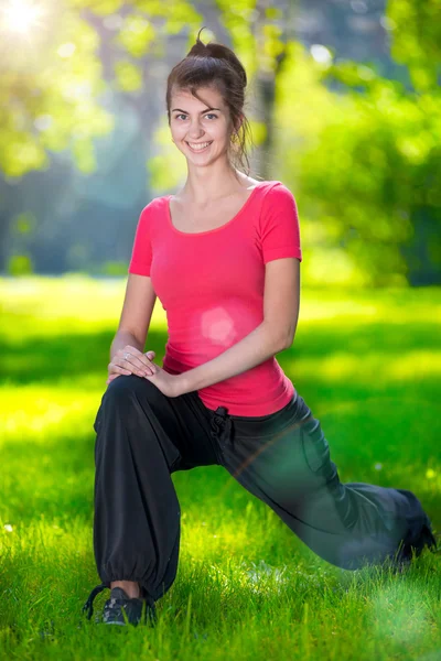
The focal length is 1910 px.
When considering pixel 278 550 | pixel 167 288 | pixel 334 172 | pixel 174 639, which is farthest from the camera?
pixel 334 172

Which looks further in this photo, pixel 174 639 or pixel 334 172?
pixel 334 172

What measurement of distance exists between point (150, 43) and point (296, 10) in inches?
295

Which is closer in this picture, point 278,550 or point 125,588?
point 125,588

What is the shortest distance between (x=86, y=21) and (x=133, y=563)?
27575 millimetres

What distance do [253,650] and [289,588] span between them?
48.3 inches

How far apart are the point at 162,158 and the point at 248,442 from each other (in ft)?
144

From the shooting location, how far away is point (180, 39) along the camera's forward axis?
36.7 m

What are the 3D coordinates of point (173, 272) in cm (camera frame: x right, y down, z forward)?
(-16, -19, 636)

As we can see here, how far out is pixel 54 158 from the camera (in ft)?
261

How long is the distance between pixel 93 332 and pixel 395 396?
32.7 ft

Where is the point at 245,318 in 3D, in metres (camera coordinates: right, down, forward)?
(0.08, -0.04, 6.39)

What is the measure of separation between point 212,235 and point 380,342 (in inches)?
672

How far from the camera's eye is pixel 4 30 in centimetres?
3247

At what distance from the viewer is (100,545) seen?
5766 mm

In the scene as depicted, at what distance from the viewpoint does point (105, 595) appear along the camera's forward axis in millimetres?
6566

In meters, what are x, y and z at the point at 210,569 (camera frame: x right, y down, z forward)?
(-0.04, 0.88, 7.02)

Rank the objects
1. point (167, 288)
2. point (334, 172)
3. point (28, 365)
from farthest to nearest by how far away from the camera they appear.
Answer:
1. point (334, 172)
2. point (28, 365)
3. point (167, 288)

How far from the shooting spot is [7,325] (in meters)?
27.8

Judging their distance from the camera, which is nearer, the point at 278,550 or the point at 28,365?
the point at 278,550

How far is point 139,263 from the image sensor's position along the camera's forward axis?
6.90m

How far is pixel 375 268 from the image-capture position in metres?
48.8

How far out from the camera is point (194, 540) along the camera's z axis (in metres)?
7.97
